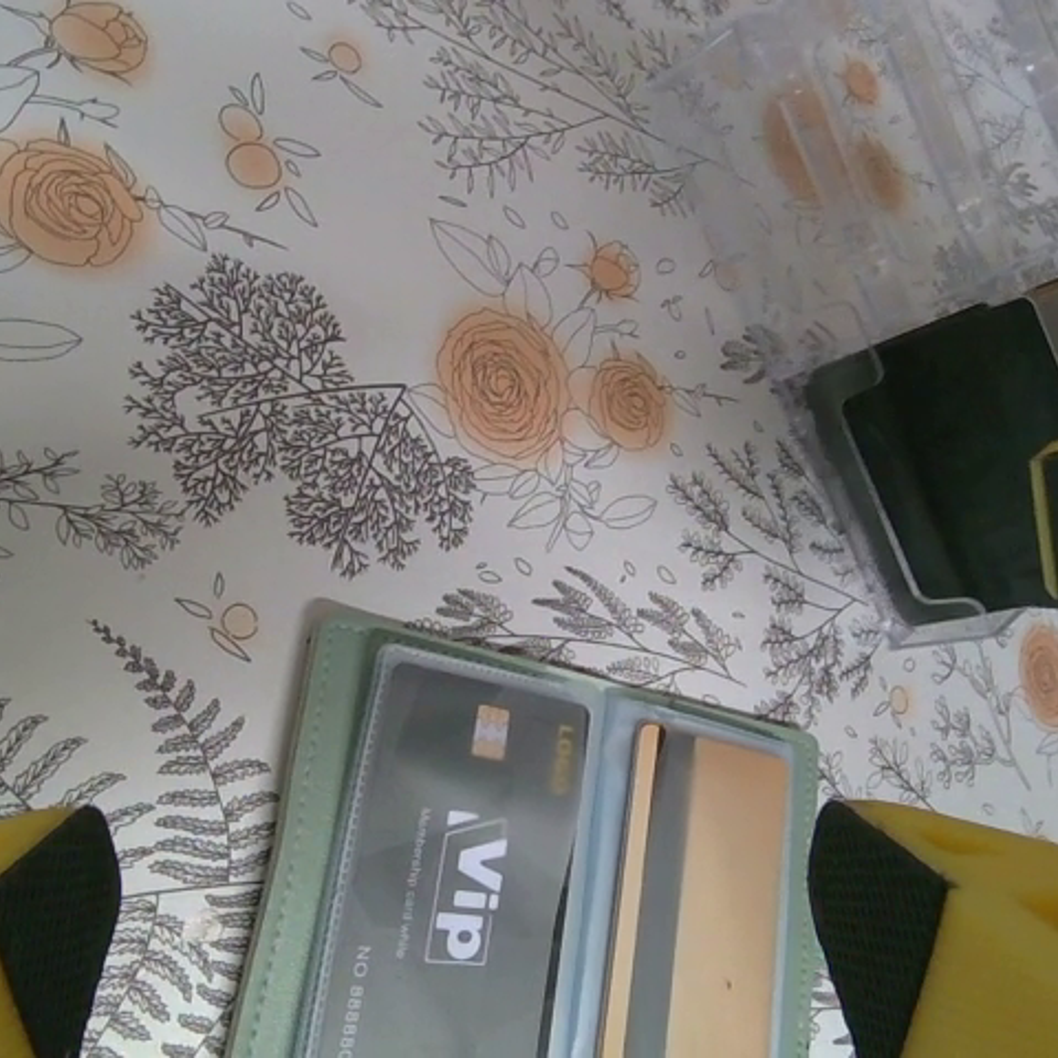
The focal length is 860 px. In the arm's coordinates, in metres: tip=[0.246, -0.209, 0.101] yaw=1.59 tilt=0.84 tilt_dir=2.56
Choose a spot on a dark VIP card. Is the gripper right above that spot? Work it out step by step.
Dark VIP card: pixel (444, 942)
Going straight down, the gripper lands at: (219, 790)
Error right in the picture ~ 0.045 m
Error up in the picture ~ -0.032 m
Picture right, in the arm's axes = (cos(yaw), sin(yaw)) = (cos(1.59), sin(1.59)) = (-0.019, 1.000)
Picture up, in the arm's axes = (-sin(yaw), cos(yaw)) = (-1.000, -0.019)
Move = error right * picture right + error up * picture up = 0.045 * (-0.019, 1.000) + (-0.032) * (-1.000, -0.019) = (0.031, 0.046) m
New position = tip + move = (0.246, -0.209) + (0.031, 0.046) = (0.277, -0.163) m
Length of the move = sqrt(0.031**2 + 0.046**2) = 0.055 m
Lined up (within 0.02 m)? 0.055 >= 0.02, so no
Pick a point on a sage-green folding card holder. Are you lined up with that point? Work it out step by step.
Sage-green folding card holder: pixel (276, 1001)
Going straight down, the gripper lands at: (219, 790)
Error right in the picture ~ 0.012 m
Error up in the picture ~ -0.040 m
Picture right, in the arm's axes = (cos(yaw), sin(yaw)) = (cos(1.59), sin(1.59)) = (-0.019, 1.000)
Picture up, in the arm's axes = (-sin(yaw), cos(yaw)) = (-1.000, -0.019)
Move = error right * picture right + error up * picture up = 0.012 * (-0.019, 1.000) + (-0.040) * (-1.000, -0.019) = (0.040, 0.013) m
New position = tip + move = (0.246, -0.209) + (0.040, 0.013) = (0.286, -0.196) m
Length of the move = sqrt(0.040**2 + 0.013**2) = 0.042 m
Lined up (within 0.02 m)? 0.042 >= 0.02, so no
